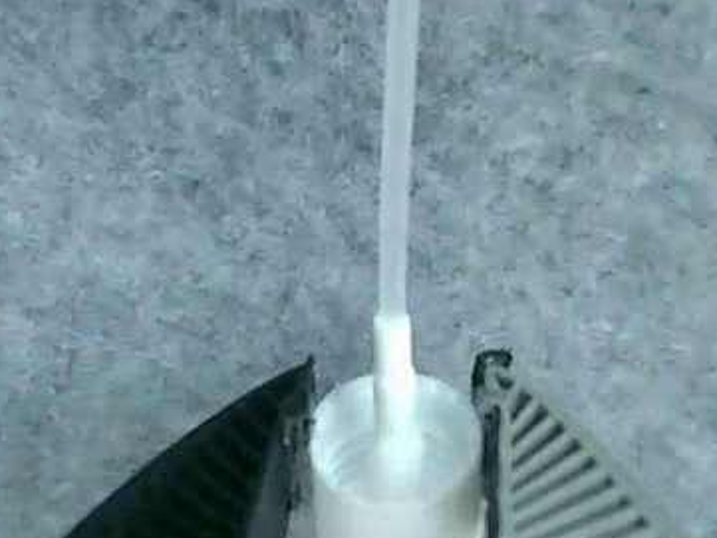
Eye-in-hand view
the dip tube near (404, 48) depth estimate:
13 cm
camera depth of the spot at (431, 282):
14 cm
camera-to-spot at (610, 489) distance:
10 cm
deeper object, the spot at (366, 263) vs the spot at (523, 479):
The spot at (366, 263)
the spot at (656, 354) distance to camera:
14 cm
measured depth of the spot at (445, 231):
14 cm
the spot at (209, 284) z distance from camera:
14 cm
